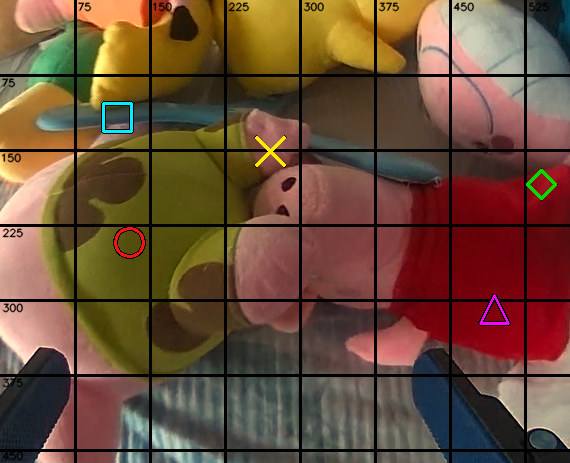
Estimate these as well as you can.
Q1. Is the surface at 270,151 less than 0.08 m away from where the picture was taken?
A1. Nope

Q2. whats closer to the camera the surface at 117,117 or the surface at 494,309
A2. surface at 494,309

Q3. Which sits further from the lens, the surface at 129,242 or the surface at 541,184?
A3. surface at 541,184

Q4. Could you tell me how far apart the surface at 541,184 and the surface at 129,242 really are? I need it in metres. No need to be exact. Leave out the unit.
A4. 0.20

